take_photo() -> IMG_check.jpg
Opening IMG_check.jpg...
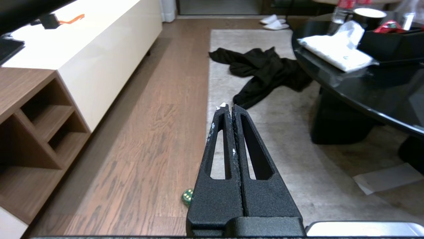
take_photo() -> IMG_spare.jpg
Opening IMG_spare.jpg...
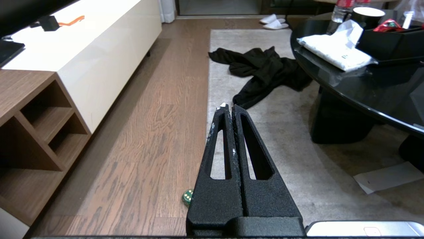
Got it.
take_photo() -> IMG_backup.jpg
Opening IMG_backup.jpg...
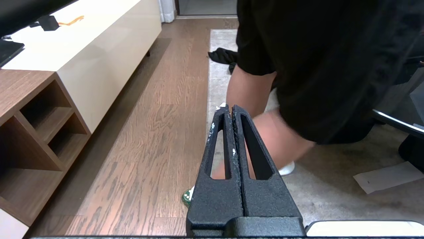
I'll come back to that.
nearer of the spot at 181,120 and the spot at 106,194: The spot at 106,194
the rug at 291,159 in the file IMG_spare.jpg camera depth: 908 mm
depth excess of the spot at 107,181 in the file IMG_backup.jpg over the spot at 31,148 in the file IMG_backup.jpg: 212 mm
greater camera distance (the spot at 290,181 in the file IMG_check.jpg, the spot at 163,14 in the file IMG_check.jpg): The spot at 163,14 in the file IMG_check.jpg
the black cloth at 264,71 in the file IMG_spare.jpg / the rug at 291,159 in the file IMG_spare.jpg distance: 574 mm
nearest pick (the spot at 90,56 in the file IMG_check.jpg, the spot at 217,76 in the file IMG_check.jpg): The spot at 90,56 in the file IMG_check.jpg
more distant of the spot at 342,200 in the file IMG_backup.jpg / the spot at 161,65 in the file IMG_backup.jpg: The spot at 161,65 in the file IMG_backup.jpg
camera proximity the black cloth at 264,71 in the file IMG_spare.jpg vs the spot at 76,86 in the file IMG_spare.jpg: The spot at 76,86 in the file IMG_spare.jpg
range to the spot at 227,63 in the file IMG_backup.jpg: 1519 mm
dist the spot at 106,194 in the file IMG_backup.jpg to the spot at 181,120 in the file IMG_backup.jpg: 479 mm
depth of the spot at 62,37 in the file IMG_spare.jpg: 833 mm
